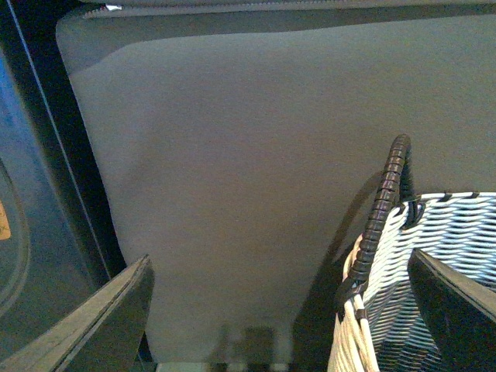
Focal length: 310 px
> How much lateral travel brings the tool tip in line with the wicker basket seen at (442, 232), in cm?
19.6 to the right
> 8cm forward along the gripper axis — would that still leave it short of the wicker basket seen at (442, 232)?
yes
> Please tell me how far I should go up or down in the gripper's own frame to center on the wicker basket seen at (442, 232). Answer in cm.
13.1 down
